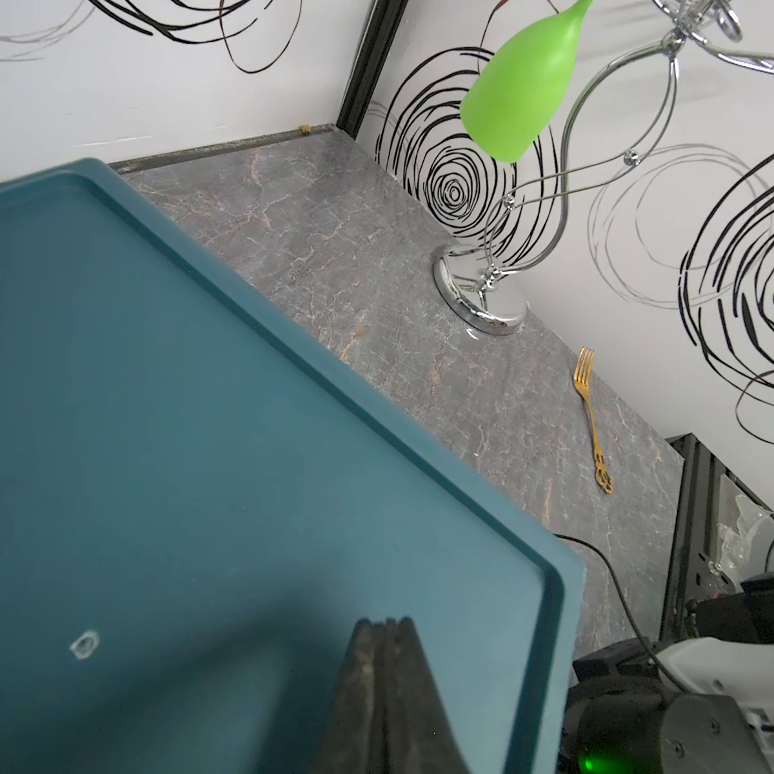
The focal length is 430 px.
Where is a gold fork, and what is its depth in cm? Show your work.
Location: (582, 377)
Opposite edges: (581, 350), (601, 487)
Span in pixels = √((601 - 581)² + (487 - 350)²) = 138 px
Real span ≈ 19.0 cm
Depth = focal length · real span / span in pixels = 430 · 19.0 / 138 = 59.2 cm
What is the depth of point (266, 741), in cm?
8.6
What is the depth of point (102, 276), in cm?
12.6
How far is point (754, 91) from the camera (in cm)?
47.6
